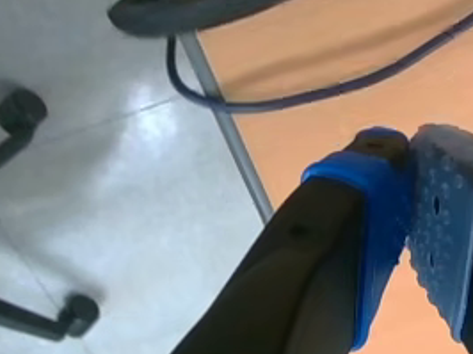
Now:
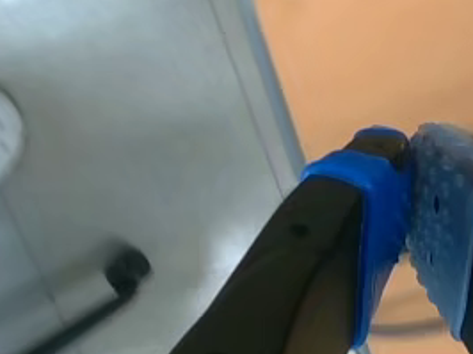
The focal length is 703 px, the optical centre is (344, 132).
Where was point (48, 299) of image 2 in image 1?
out of view
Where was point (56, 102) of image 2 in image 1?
out of view
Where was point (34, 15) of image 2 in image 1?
out of view
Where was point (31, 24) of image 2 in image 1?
out of view
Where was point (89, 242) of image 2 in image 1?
out of view
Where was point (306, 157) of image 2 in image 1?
out of view
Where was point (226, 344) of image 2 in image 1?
on the gripper
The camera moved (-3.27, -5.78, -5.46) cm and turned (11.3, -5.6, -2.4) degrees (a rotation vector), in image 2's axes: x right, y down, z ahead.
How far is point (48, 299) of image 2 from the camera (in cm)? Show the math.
Match in image 1: out of view, so can't triangulate
Depth ≈ 119.4 cm
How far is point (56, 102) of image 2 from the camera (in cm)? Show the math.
Match in image 1: out of view, so can't triangulate
Depth ≈ 108.8 cm
